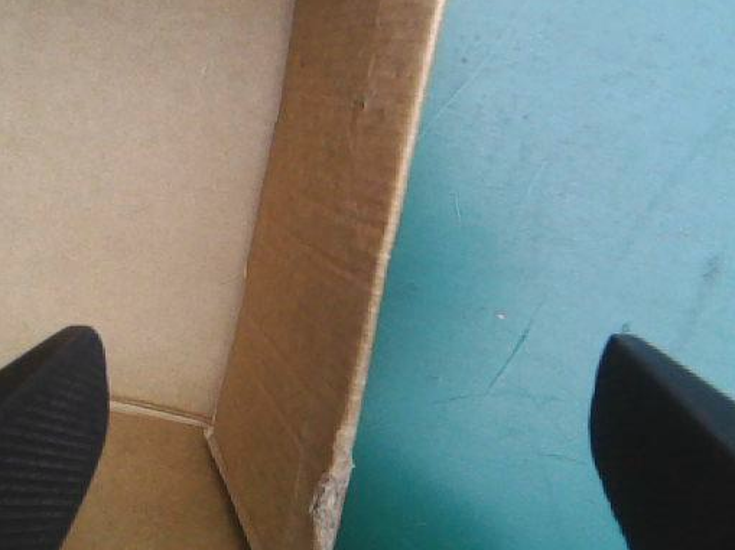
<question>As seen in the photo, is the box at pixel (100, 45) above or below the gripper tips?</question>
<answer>above</answer>
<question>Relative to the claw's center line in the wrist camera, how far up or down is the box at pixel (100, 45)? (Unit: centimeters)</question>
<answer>3.0 centimeters up</answer>
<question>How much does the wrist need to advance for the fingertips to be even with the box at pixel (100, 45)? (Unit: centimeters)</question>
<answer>16.7 centimeters</answer>
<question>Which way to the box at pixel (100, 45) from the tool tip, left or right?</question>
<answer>left</answer>
